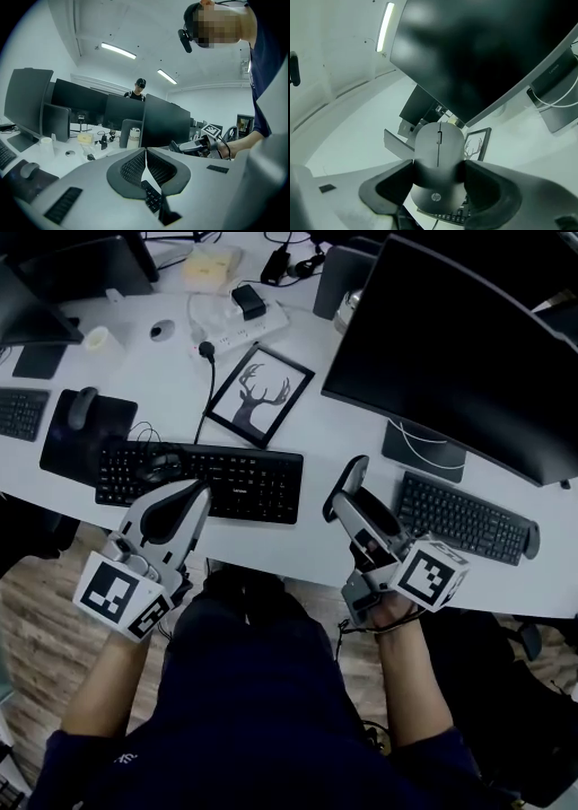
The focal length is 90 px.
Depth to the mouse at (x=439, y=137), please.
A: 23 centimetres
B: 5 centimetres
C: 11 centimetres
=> C
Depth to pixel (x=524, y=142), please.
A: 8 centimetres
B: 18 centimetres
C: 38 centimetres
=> B
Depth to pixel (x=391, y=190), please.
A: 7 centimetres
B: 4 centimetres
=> A
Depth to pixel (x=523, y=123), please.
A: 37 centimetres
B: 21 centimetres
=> B
